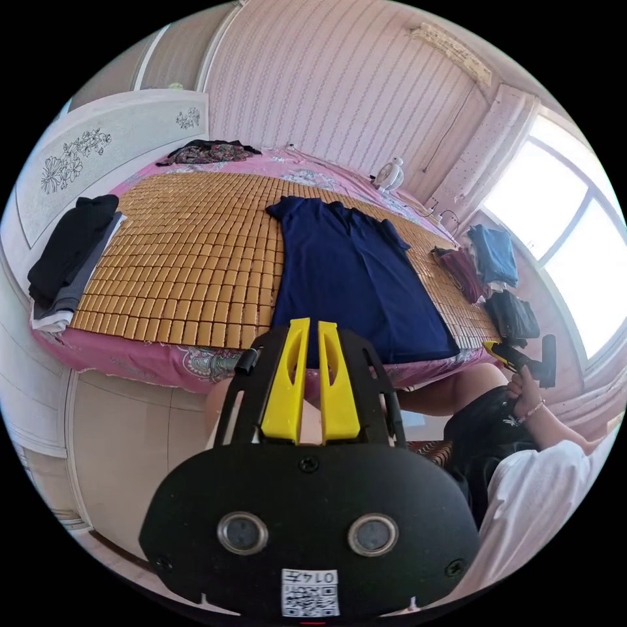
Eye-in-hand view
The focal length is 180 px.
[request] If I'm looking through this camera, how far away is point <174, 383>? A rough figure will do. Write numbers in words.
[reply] forty centimetres
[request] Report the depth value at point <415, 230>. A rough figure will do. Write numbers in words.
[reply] one hundred six centimetres
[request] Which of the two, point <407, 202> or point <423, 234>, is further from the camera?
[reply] point <407, 202>
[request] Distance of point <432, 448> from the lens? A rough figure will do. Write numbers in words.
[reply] forty-one centimetres
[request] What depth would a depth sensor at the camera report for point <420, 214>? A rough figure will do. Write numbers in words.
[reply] one hundred forty-five centimetres
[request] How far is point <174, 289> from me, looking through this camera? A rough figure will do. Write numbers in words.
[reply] thirty-four centimetres
